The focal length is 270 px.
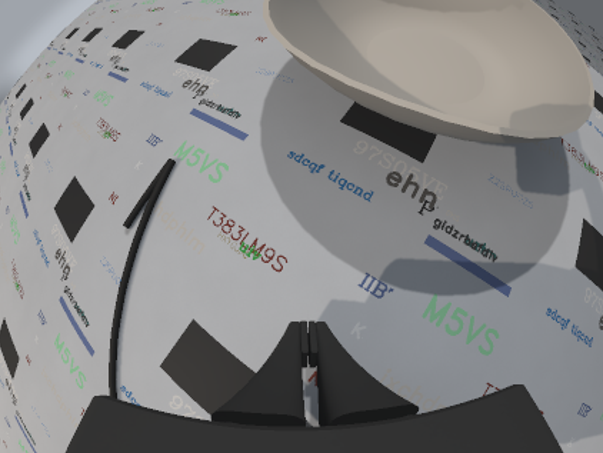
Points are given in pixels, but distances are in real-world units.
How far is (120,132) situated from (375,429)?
212 mm

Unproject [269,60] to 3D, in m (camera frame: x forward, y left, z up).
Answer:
(0.156, 0.021, 0.108)

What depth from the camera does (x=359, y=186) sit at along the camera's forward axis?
12.1cm

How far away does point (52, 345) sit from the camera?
115mm

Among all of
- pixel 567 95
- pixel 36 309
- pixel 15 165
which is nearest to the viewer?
pixel 567 95

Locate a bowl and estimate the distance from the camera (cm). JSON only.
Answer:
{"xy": [432, 46], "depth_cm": 14.0}

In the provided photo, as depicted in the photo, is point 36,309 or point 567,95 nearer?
point 567,95

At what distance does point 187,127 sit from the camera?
0.482 ft

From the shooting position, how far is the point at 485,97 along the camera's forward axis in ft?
0.400

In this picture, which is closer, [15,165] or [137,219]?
[137,219]

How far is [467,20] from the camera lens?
0.440 ft

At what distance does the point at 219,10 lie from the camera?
19.4cm

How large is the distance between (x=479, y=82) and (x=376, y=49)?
6.8cm

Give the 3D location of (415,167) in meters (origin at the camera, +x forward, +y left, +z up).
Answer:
(0.120, -0.054, 0.027)

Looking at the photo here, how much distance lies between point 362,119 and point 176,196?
0.105 meters

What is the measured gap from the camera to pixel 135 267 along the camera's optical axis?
123mm

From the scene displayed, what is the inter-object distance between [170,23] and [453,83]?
26.7cm

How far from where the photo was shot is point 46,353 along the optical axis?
114 millimetres
